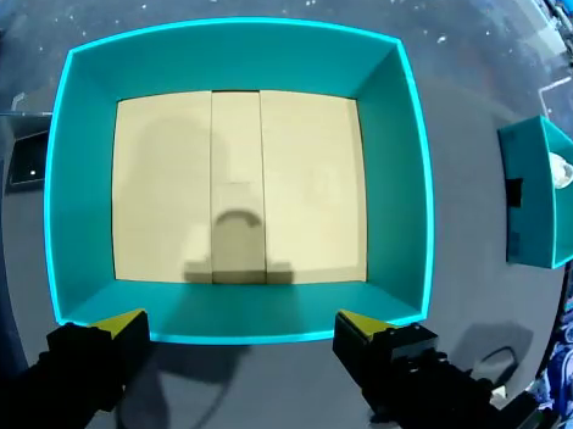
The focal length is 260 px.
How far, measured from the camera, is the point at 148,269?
303 millimetres

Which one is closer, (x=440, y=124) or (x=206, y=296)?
(x=206, y=296)

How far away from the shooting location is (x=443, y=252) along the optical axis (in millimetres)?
384

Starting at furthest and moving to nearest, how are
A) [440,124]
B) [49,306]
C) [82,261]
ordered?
1. [440,124]
2. [49,306]
3. [82,261]

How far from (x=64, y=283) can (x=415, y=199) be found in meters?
0.367

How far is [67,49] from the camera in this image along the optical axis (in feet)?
0.914

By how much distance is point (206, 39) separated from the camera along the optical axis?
213 mm

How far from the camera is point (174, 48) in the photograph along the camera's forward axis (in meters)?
0.216

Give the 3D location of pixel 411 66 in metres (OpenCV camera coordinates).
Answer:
(0.242, -0.272, 0.382)

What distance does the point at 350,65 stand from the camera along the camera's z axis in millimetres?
272

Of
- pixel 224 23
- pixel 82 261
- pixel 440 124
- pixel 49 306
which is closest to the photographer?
pixel 224 23

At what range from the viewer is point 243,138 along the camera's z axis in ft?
1.070

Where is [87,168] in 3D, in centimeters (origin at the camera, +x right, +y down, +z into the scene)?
(-23.1, -5.7, 23.4)

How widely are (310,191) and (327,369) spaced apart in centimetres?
27.3

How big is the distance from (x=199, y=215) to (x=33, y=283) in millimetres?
339

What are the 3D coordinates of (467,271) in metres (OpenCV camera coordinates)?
(0.351, 0.103, 0.397)

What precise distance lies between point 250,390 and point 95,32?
688mm

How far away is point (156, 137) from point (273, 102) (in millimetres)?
167

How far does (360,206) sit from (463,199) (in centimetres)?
23.1

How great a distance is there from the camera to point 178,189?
0.312 m

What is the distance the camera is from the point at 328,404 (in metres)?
0.349

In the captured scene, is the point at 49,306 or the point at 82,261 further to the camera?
the point at 49,306

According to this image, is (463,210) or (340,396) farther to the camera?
(463,210)
